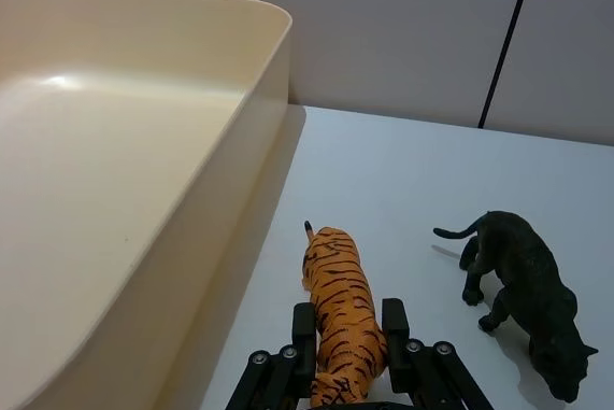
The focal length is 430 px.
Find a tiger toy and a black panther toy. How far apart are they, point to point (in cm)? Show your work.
Tiger toy: at (338, 292), depth ≈ 16.9 cm
Black panther toy: at (525, 294), depth ≈ 17.7 cm
Offset in the image plane ≈ 7.9 cm
Depth offset = 17.7 - 16.9 = 0.8 cm
Distance = √(offset in the image plane² + depth offset²) = √(7.9² + 0.8²) = 7.9 cm
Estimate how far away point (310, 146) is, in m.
0.33
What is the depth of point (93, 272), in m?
0.23
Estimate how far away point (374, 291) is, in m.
0.24
